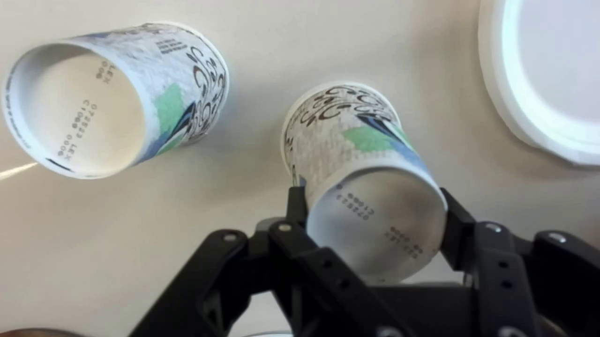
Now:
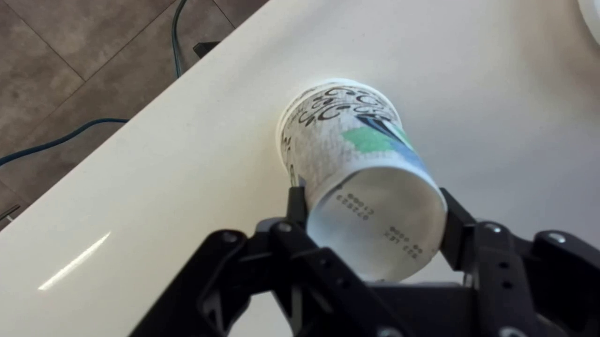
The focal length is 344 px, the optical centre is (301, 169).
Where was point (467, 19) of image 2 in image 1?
[371, 17]
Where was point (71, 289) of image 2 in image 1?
out of view
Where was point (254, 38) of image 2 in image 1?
out of view
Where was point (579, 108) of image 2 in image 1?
[458, 153]
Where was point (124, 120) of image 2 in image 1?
hidden
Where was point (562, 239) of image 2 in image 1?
on the gripper
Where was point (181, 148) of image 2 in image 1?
[35, 33]
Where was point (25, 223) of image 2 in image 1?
out of view
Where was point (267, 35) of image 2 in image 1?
out of view
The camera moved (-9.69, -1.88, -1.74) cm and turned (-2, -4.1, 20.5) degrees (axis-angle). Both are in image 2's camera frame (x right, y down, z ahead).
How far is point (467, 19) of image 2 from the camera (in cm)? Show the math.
In image 1: (371, 17)
Lens distortion: small
Corrected for the turn = (371, 17) rotated by (2, 4.1, -20.5) degrees = (336, -19)
Parallax in x = 336 - 467 = -131 px
Pixels from centre = 336 - 301 = 35 px
Depth = (focal length * move right - pixels from centre * move ahead) / parallax = (344 * (-9.69) - 35 * (-1.74)) / (-131) = (-3333.36 - (-60.9)) / (-131) = -3272.46 / (-131) = 25.0 cm
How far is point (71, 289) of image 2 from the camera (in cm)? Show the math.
In image 1: out of view, so can't triangulate
Estimated depth: about 30.9 cm
